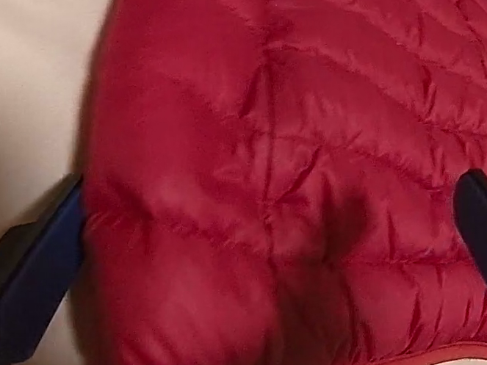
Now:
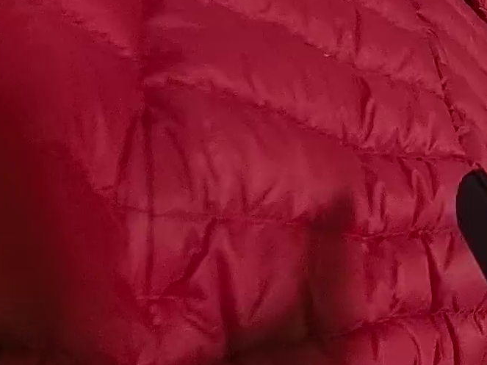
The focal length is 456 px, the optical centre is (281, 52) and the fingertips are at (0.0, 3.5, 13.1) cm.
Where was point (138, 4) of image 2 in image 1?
out of view
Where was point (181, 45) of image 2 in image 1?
[293, 22]
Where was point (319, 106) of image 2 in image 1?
[394, 81]
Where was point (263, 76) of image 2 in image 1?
[353, 51]
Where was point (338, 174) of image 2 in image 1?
[410, 133]
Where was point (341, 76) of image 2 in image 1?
[409, 62]
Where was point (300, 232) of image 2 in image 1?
[383, 169]
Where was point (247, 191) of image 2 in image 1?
[345, 130]
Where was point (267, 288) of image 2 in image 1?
[359, 207]
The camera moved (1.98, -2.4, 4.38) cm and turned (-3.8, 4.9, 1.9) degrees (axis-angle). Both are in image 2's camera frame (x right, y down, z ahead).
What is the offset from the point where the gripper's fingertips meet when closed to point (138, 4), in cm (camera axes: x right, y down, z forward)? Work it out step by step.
Match in image 1: out of view, so can't triangulate
Depth ~ 11.8 cm
Right of the camera ~ -3.9 cm
Down from the camera ~ -1.3 cm
Offset = (right, down, depth) - fingertips = (-3.9, -1.3, 11.8) - (0.0, 3.5, 13.1) = (-3.9, -4.8, -1.3) cm
Between the fingers? no
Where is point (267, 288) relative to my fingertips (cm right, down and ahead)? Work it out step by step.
Match in image 1: (359, 207)
Lens distortion: too large to triangulate
Depth ~ 10.4 cm
Right of the camera ~ -0.4 cm
Down from the camera ~ 6.0 cm
Offset = (right, down, depth) - fingertips = (-0.4, 6.0, 10.4) - (0.0, 3.5, 13.1) = (-0.4, 2.5, -2.7) cm
Between the fingers? maybe
